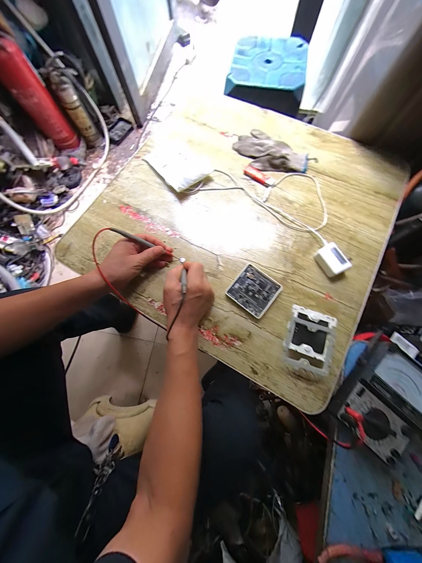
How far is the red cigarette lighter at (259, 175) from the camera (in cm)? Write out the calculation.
Endpoints: (244, 168), (272, 184)
Real size ≈ 8.3 cm
Apparent size = √((272 − 244)² + (184 − 168)²) = 32 px
Focal length ≈ 190 px
Distance = focal length × real size / apparent size = 190 × 8.3 / 32 = 49.3 cm
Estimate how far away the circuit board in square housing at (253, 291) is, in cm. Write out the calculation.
Endpoints: (236, 278), (271, 305)
Real size ≈ 9.3 cm
Apparent size = √((271 − 236)² + (305 − 278)²) = 44 px
Distance = focal length × real size / apparent size = 190 × 9.3 / 44 = 40.2 cm
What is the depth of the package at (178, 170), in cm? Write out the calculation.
Endpoints: (162, 143), (199, 182)
Real size ≈ 14.1 cm
Apparent size = √((199 − 162)² + (182 − 143)²) = 54 px
Distance = focal length × real size / apparent size = 190 × 14.1 / 54 = 49.6 cm
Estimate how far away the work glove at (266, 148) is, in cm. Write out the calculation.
Endpoints: (237, 137), (306, 171)
Real size ≈ 20.0 cm
Apparent size = √((306 − 237)² + (171 − 137)²) = 77 px
Distance = focal length × real size / apparent size = 190 × 20.0 / 77 = 49.4 cm
